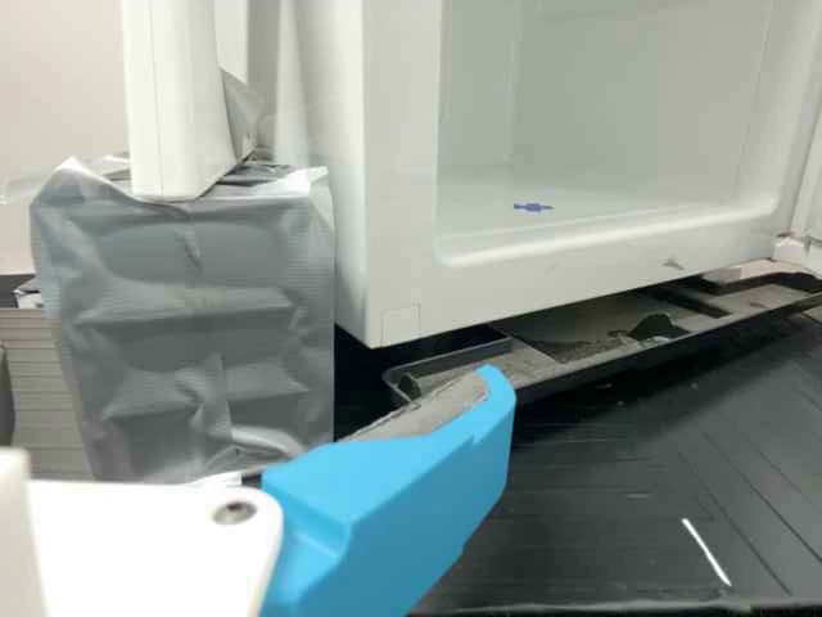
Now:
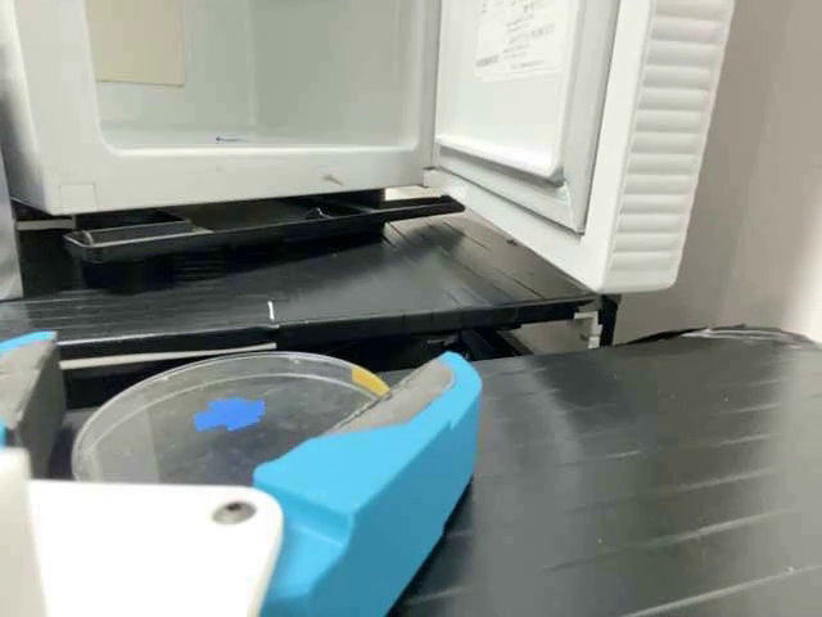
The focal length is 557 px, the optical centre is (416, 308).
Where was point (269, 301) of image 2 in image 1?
[682, 514]
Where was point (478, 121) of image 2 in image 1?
out of view
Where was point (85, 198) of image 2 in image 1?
[407, 324]
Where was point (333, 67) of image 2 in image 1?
[636, 97]
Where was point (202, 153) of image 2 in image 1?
[537, 250]
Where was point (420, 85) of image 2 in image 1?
[796, 126]
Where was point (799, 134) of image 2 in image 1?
out of view
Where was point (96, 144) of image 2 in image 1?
[429, 254]
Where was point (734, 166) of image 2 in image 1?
out of view
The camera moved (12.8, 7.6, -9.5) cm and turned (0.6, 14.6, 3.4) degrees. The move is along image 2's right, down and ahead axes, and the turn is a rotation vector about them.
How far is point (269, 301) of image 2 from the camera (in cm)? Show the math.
Match in image 1: (682, 514)
Lens distortion: small
Without the rotation = (682, 514) rotated by (-0.6, -14.6, -3.4) degrees = (535, 492)
Shift in x = 535 - 269 = 266 px
Pixels from centre = 535 - 416 = 119 px
Depth = (focal length * move right - pixels from centre * move ahead) / shift = (557 * 12.8 - 119 * (-9.5)) / 266 = (7129.6 - (-1130.5)) / 266 = 8260.1 / 266 = 31.1 cm
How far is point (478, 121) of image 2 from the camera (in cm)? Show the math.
Match in image 1: out of view, so can't triangulate
Depth ~ 38.1 cm
